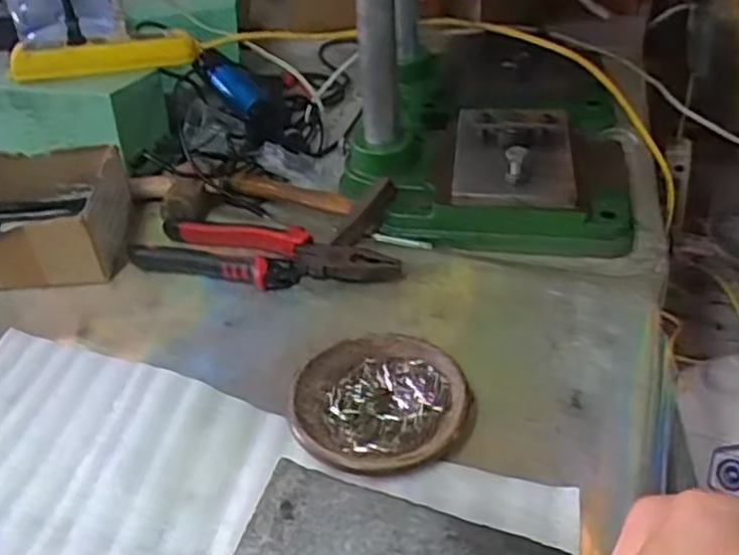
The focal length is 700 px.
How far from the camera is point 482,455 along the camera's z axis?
1.424 feet

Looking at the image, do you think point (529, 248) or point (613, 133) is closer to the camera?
point (529, 248)

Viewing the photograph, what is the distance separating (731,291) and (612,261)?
82.6 cm

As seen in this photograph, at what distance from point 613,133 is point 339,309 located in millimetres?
358

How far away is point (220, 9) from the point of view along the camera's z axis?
33.27 inches

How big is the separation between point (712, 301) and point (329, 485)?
1.091 metres

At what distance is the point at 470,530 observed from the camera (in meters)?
0.339

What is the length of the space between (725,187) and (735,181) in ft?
0.073

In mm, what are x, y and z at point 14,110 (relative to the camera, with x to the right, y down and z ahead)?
(-358, -169, 689)

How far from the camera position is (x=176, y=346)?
522 millimetres

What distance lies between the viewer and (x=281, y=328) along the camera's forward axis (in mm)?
533

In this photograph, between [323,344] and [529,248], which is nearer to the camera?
[323,344]

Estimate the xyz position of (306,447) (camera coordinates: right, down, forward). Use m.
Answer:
(-0.039, 0.105, 0.431)

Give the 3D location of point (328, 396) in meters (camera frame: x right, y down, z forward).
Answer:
(-0.027, 0.079, 0.466)

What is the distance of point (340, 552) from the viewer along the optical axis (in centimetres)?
33.0

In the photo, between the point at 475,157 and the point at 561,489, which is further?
the point at 475,157

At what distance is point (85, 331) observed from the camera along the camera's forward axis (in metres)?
0.540

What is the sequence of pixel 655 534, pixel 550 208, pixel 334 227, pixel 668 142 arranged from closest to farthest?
pixel 655 534 < pixel 550 208 < pixel 334 227 < pixel 668 142

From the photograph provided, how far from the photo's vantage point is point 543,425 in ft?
1.482

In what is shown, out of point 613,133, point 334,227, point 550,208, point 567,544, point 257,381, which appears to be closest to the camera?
point 567,544

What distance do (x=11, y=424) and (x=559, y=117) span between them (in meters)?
0.506

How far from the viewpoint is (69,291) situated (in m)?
0.580

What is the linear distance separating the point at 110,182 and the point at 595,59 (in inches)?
21.03
